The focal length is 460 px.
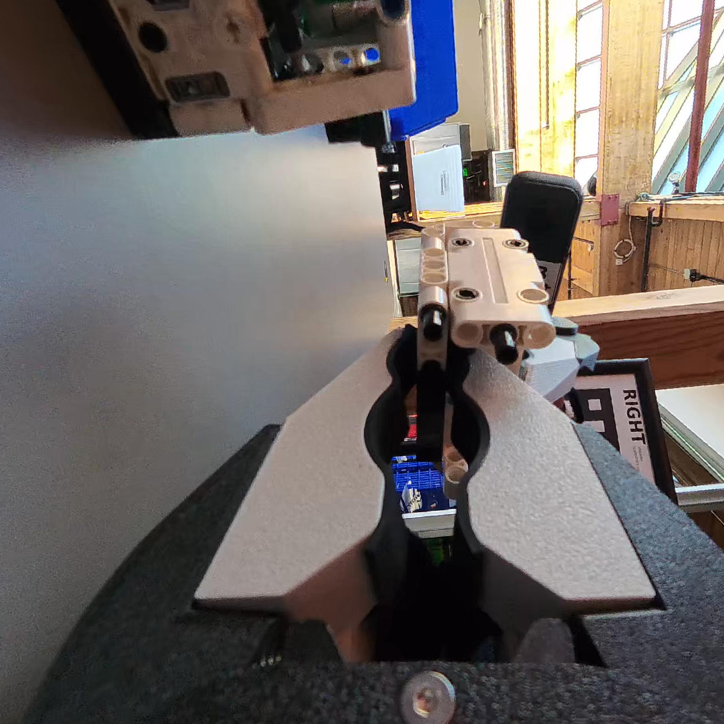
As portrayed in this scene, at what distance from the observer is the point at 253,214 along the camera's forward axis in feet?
0.593

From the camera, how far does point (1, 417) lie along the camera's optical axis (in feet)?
0.246

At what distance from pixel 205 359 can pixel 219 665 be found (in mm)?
87

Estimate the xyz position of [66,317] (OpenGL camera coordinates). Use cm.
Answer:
(-4.9, 0.7, -8.9)

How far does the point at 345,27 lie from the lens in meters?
0.118

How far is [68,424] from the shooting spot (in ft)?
0.283

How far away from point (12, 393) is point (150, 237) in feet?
0.168

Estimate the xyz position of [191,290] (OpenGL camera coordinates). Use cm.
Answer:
(-4.2, 1.8, -13.1)

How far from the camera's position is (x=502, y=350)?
9.4 cm

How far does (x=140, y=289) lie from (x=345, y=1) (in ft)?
0.252

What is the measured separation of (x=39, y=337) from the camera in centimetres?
8.3

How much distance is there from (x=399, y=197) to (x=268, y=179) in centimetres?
330.1

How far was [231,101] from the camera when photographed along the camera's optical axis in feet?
0.364

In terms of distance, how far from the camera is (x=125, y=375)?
101mm

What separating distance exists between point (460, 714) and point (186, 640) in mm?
36

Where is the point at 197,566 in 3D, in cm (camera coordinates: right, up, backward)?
(-2.3, -3.0, -7.1)

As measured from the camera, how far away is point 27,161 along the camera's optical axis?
86 mm

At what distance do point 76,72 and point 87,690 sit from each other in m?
0.104
